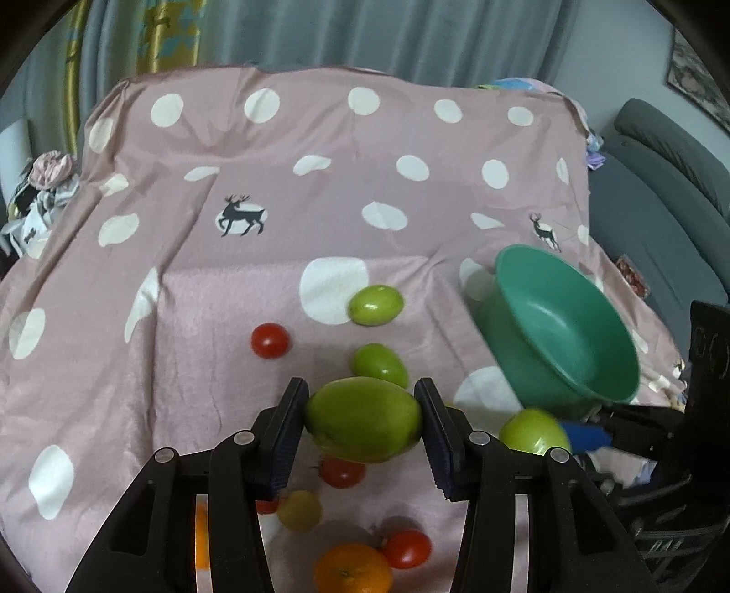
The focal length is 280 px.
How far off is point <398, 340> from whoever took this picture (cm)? 25.2 centimetres or so.
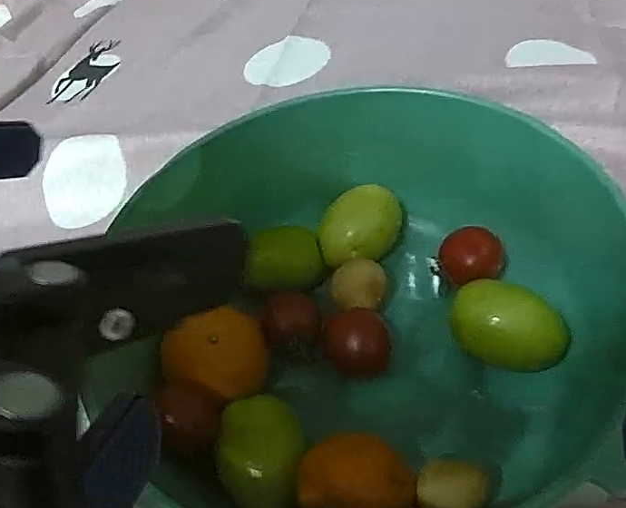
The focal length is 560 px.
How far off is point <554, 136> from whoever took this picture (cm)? 20.7 centimetres or so.
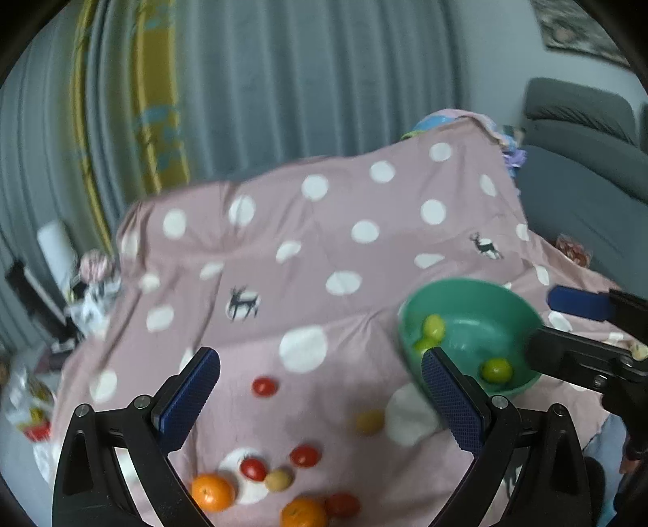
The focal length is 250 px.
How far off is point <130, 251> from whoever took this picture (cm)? 52.1 centimetres or so.
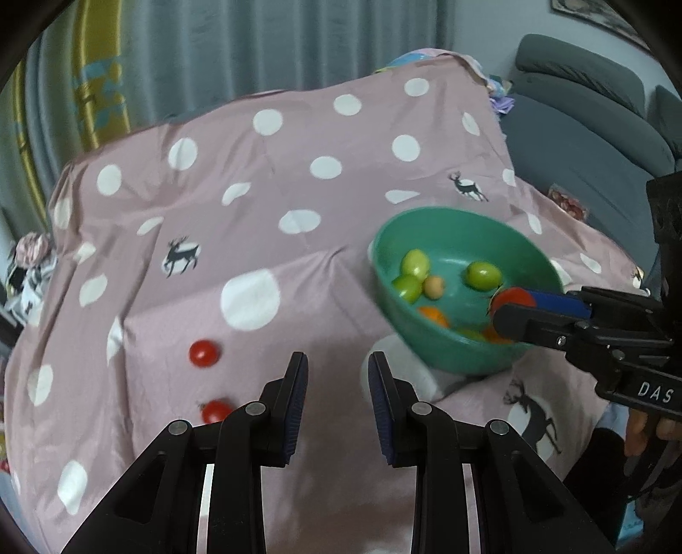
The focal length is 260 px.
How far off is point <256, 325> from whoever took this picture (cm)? 27.2 centimetres or so.
